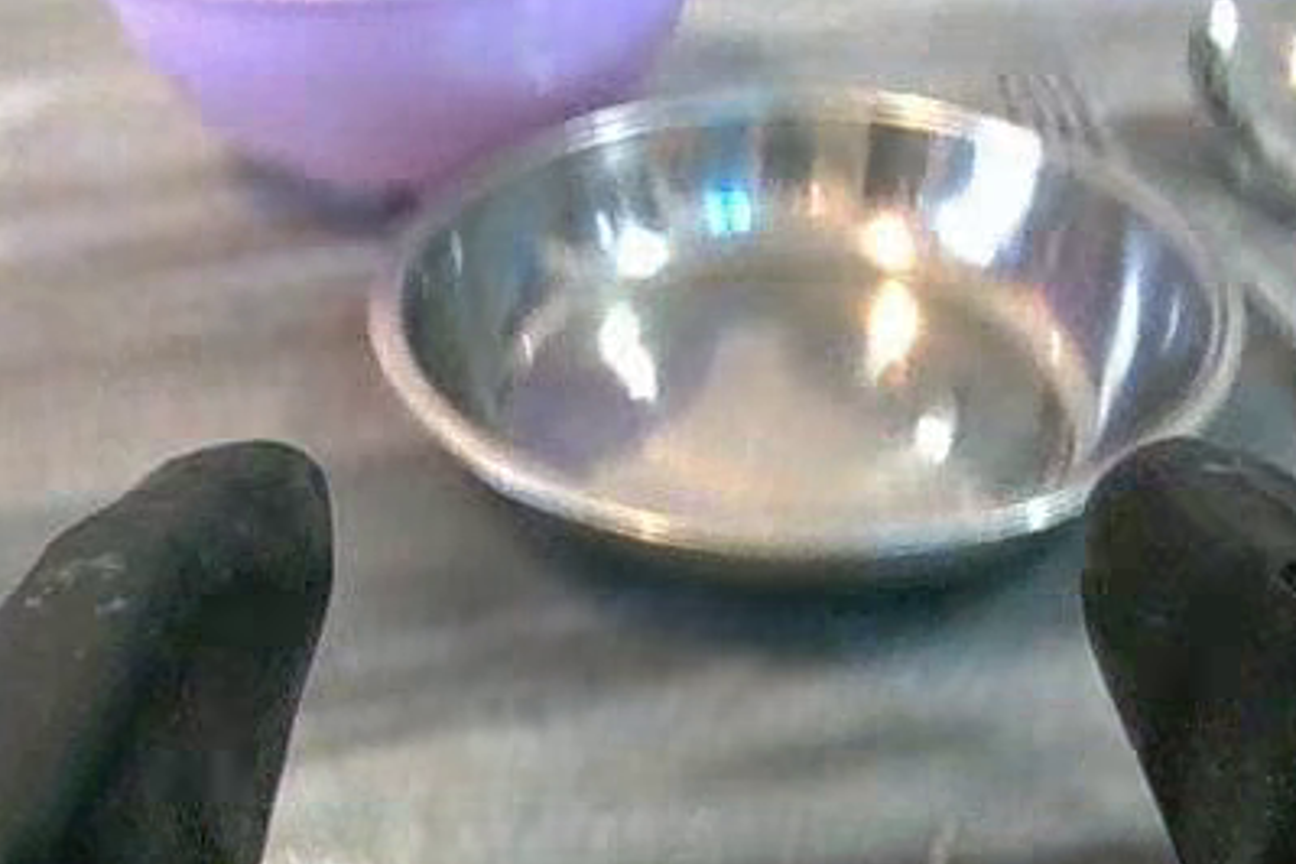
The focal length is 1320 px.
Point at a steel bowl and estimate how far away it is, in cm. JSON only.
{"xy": [810, 326], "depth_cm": 25.2}
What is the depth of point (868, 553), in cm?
17.3
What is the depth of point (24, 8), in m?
0.43
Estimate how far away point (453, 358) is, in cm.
23.4
